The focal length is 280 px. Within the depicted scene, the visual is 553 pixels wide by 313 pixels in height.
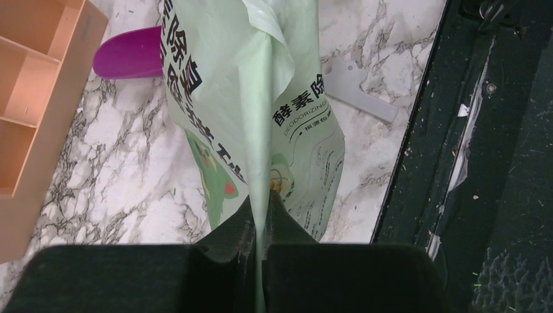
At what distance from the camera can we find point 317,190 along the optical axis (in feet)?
0.711

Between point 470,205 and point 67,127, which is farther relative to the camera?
point 67,127

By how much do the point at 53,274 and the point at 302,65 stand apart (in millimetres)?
133

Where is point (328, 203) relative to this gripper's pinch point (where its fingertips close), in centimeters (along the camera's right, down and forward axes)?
(5.0, 1.9, 9.4)

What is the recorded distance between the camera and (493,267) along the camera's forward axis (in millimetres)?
327

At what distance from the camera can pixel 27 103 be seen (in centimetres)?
33.7

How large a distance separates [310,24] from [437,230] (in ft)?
0.972

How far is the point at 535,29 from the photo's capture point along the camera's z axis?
348 mm

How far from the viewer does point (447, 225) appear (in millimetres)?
332

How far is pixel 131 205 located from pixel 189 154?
96mm

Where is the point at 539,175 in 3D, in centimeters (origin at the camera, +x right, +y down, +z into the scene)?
(31.1, 1.9, 33.4)

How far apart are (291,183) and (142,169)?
0.249m

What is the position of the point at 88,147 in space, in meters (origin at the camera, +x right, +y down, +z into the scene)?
(-0.242, -0.016, 0.355)

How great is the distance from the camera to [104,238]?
0.345 metres

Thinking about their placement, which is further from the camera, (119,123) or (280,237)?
(119,123)

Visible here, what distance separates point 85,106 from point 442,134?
0.452 meters

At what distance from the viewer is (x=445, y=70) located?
0.351 metres

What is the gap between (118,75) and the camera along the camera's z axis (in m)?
0.318

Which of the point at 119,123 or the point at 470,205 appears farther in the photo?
the point at 119,123

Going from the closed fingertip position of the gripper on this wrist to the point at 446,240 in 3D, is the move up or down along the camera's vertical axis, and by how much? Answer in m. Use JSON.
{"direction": "down", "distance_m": 0.076}

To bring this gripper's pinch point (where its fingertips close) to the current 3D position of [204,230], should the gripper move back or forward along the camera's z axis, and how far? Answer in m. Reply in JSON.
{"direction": "forward", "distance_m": 0.193}

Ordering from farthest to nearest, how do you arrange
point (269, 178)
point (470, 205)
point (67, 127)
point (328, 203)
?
point (67, 127), point (470, 205), point (328, 203), point (269, 178)

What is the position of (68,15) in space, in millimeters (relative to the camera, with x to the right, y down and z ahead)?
(-277, -189, 367)

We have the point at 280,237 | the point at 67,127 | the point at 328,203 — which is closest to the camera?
the point at 280,237

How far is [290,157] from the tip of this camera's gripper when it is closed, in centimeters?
3.3

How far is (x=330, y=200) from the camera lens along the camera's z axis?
0.798 ft

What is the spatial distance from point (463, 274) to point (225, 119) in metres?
0.342
